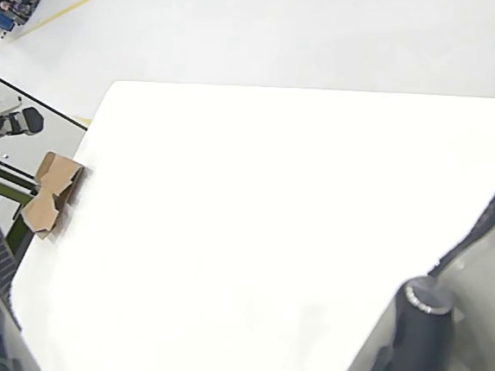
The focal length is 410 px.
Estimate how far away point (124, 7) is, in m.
3.217
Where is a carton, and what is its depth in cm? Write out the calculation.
Pixel: (52, 203)
Opposite edges: (34, 234), (68, 158)
Apparent size = √((68 − 34)² + (234 − 158)²) = 83 px
True size ≈ 15.6 cm
Distance = focal length × true size / apparent size = 410 × 15.6 / 83 = 77.1 cm
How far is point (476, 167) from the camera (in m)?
0.283
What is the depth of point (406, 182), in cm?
31.7
